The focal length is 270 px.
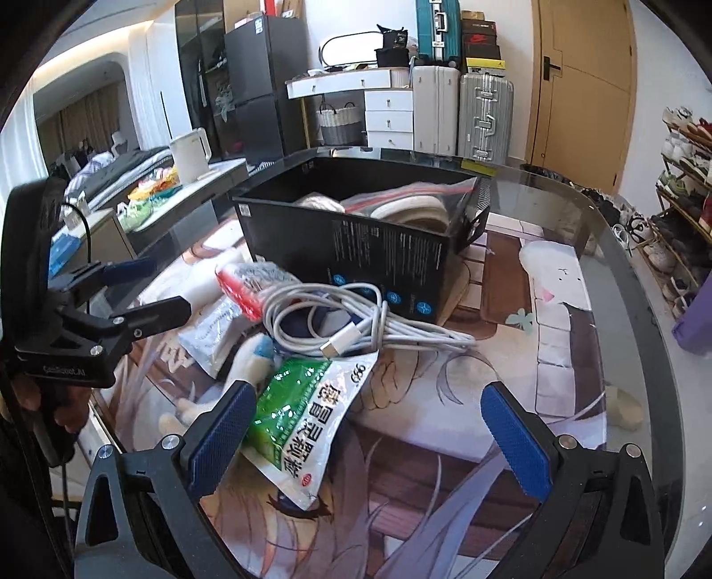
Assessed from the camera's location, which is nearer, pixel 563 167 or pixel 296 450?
pixel 296 450

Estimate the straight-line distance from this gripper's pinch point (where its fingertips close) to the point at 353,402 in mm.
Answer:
30

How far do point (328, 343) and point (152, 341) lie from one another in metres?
0.175

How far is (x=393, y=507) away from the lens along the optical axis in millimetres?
108

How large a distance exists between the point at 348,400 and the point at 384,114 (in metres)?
1.993

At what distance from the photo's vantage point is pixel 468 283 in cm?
21.5

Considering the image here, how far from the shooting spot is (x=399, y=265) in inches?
6.26

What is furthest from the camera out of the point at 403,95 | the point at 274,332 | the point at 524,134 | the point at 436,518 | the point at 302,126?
the point at 302,126

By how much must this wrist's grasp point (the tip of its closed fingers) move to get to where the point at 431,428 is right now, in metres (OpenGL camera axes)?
(0.033, -0.029, -0.007)

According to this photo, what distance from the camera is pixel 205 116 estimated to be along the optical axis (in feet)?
6.307

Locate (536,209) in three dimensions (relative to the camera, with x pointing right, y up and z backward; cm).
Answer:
(25.0, 14.8, -33.2)

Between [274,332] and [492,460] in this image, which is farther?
[274,332]

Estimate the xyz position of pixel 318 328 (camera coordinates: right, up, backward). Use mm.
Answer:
(-36, -14, -190)

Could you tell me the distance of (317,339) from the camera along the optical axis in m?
0.164

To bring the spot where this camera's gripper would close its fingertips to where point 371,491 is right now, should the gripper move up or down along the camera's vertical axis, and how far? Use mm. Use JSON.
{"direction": "down", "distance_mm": 55}

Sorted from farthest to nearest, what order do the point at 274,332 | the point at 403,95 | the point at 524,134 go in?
the point at 524,134, the point at 403,95, the point at 274,332

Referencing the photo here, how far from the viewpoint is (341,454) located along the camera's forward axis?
5.10 inches

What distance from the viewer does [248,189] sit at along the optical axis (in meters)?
0.206

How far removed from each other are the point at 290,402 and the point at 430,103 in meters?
1.903

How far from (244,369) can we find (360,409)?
68 mm

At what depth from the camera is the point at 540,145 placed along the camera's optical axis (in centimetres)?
160.1

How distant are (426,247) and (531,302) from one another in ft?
0.394

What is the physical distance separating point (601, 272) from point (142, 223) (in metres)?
1.149

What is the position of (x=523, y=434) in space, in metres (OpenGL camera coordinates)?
(0.049, -0.040, -0.070)

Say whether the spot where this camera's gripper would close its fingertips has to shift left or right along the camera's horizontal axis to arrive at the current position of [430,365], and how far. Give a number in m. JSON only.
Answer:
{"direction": "right", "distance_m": 0.037}

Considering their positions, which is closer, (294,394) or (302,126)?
(294,394)

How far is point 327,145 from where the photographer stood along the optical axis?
1.897 meters
